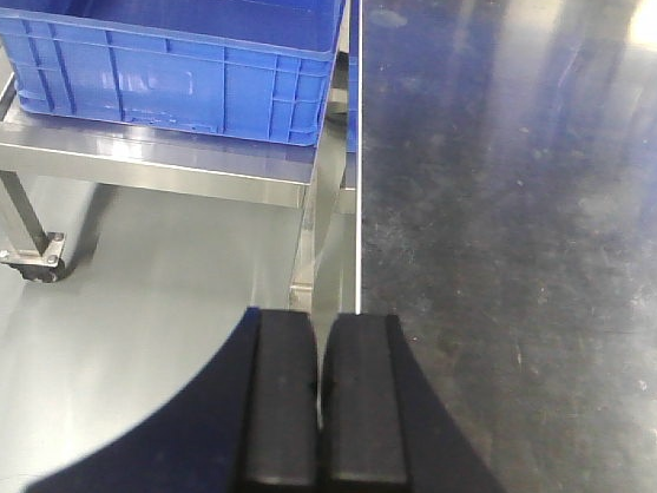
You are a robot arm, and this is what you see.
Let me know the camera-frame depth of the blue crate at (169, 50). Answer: 69.2 centimetres
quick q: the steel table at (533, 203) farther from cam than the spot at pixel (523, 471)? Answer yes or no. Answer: Yes
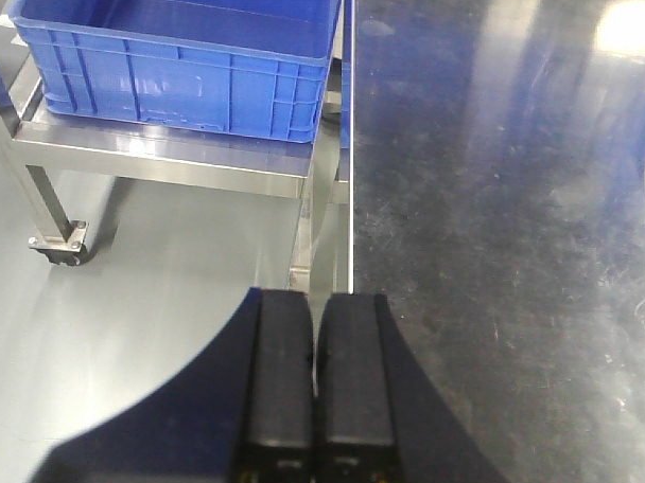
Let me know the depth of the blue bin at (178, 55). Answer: 68.6 centimetres
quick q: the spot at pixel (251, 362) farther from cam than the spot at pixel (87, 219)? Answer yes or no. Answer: No
